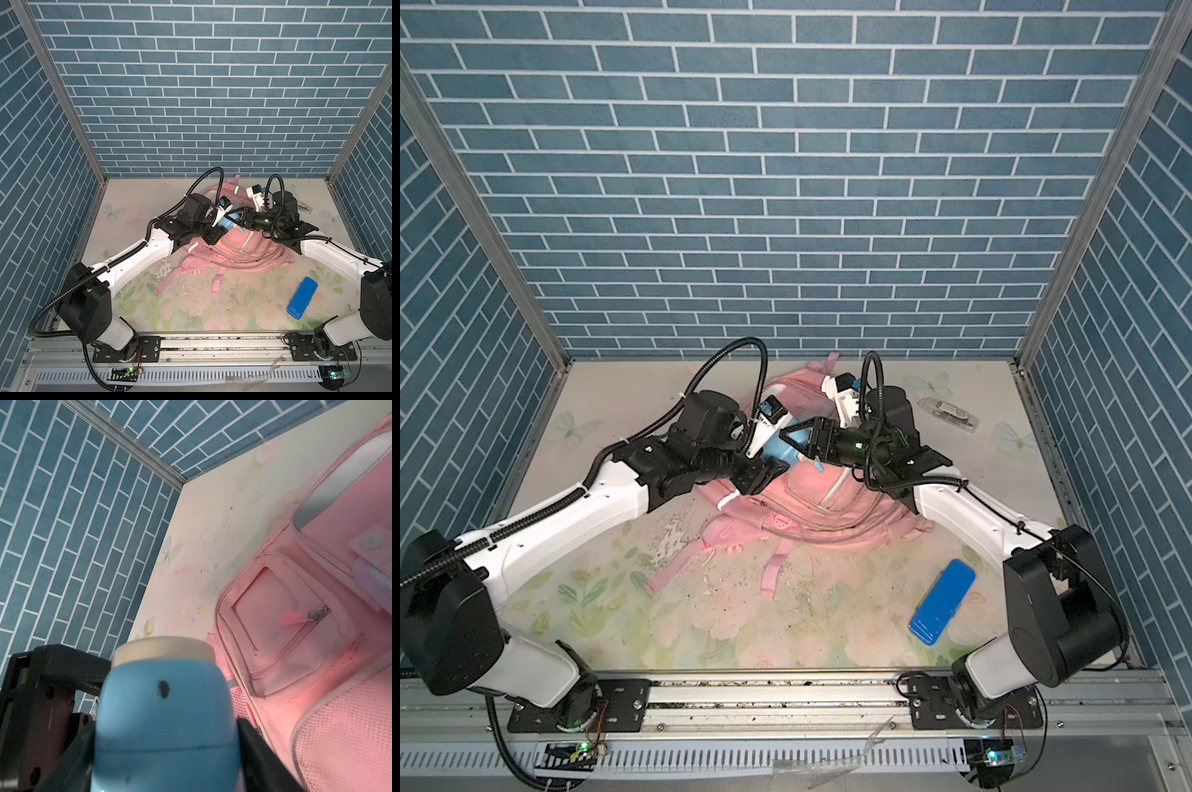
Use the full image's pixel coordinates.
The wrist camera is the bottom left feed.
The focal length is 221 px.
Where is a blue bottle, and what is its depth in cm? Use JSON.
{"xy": [165, 705], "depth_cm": 7.4}
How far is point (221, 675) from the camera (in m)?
0.088
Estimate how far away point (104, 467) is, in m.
0.645
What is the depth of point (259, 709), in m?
0.228
